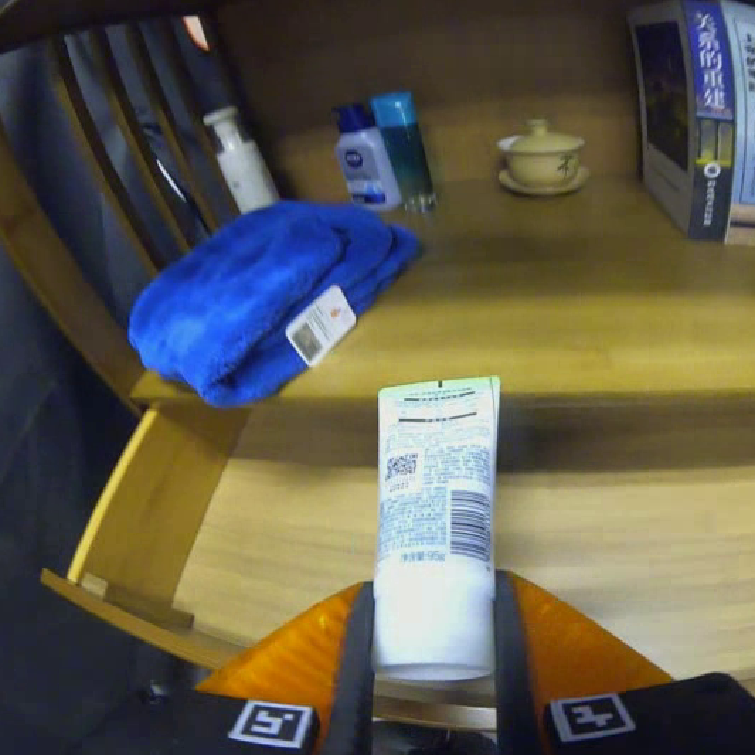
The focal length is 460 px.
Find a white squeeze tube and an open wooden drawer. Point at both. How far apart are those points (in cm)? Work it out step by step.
White squeeze tube: at (436, 527), depth ≈ 13.7 cm
Open wooden drawer: at (649, 541), depth ≈ 29.0 cm
Gap in the image plane ≈ 16.6 cm
Depth gap = 29.0 − 13.7 = 15.3 cm
Straight-line distance = √(gap in the image plane² + depth gap²) = √(16.6² + 15.3²) = 22.6 cm
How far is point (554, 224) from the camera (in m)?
0.375
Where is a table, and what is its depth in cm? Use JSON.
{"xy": [621, 301], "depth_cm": 28.3}
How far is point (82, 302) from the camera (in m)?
0.266
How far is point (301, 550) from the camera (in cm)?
34.4
